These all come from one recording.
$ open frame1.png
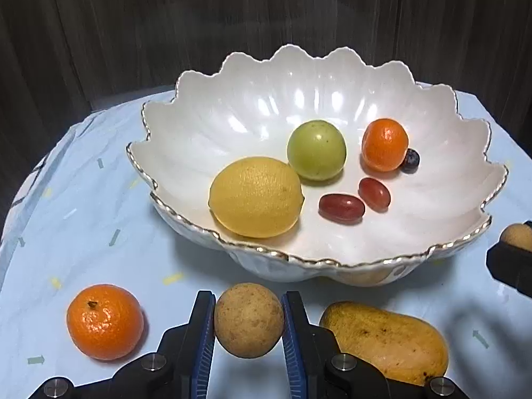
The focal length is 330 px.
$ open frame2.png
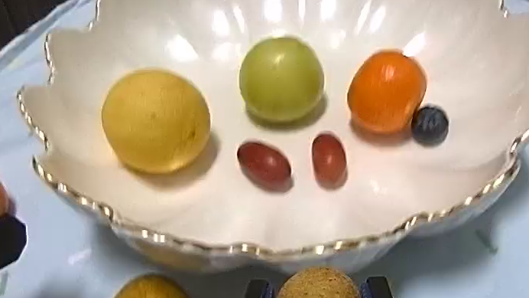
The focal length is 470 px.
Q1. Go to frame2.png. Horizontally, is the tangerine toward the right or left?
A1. right

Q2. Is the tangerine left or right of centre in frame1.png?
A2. left

